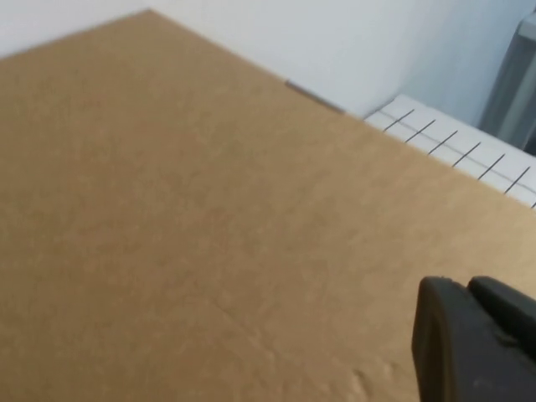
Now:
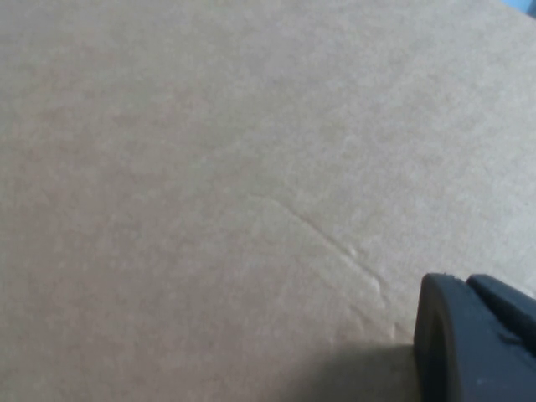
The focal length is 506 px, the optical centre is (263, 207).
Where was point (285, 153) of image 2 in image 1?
[216, 264]
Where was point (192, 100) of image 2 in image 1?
[153, 229]
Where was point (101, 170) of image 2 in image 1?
[88, 285]
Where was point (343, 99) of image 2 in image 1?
[261, 220]
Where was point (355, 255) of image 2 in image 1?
[258, 336]
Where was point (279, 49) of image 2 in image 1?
[218, 185]
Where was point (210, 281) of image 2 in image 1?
[157, 359]
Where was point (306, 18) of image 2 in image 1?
[239, 159]
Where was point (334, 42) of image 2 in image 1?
[259, 176]
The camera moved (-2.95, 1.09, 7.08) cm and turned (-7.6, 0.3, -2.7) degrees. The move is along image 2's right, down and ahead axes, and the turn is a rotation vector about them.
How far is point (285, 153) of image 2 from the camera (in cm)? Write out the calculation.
Match in image 1: (216, 264)
Lens distortion: small
With the camera's turn undone = (216, 264) rotated by (7.6, -0.3, 2.7) degrees = (213, 194)
Shift in x = 213 - 285 = -72 px
Pixels from centre = 213 - 263 = -50 px
Depth = (focal length * move right - pixels from centre * move ahead) / shift = (506 * (-2.95) - (-50) * 7.08) / (-72) = (-1492.7 - (-354)) / (-72) = -1138.7 / (-72) = 15.8 cm
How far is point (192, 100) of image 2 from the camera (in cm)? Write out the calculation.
Match in image 1: (153, 229)
Lens distortion: small
With the camera's turn undone = (153, 229) rotated by (7.6, -0.3, 2.7) degrees = (150, 156)
Shift in y = 156 - 100 = 56 px
Pixels from centre = 156 - 207 = -51 px
Depth = (focal length * move down - pixels from centre * move ahead) / shift = (506 * 1.09 - (-51) * 7.08) / 56 = (551.54 - (-361.08)) / 56 = 912.62 / 56 = 16.3 cm
